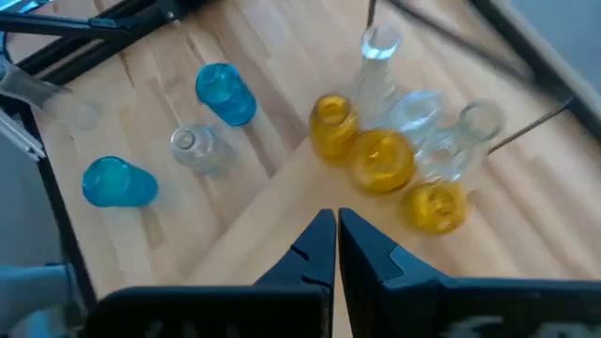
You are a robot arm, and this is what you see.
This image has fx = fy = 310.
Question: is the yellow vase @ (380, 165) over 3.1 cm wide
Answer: yes

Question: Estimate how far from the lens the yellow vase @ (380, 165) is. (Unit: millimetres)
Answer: 303 mm

